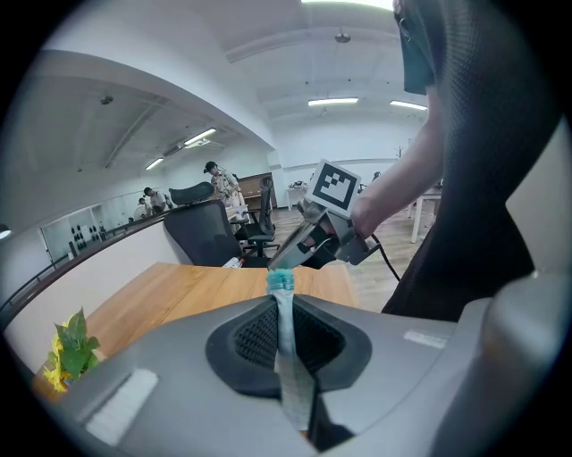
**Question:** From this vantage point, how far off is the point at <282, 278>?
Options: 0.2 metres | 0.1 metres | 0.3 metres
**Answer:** 0.1 metres

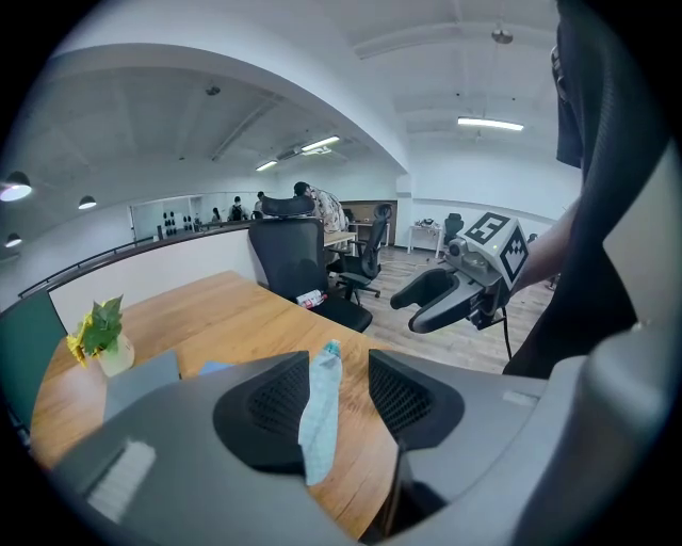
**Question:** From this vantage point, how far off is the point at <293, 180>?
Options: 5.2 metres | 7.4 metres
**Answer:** 5.2 metres

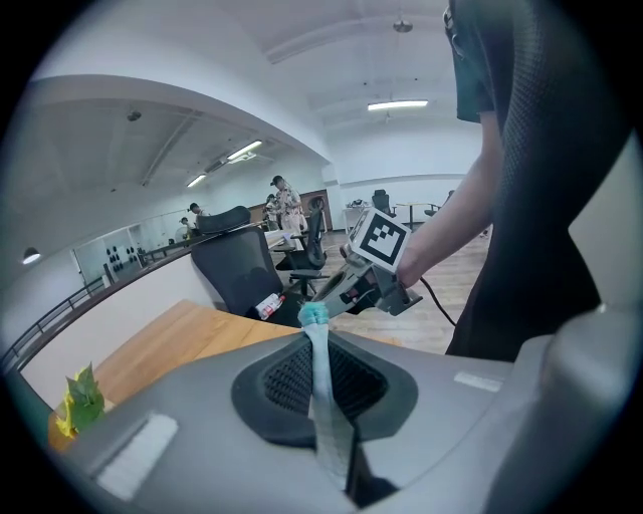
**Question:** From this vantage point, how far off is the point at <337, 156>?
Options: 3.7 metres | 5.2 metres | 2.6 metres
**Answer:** 3.7 metres

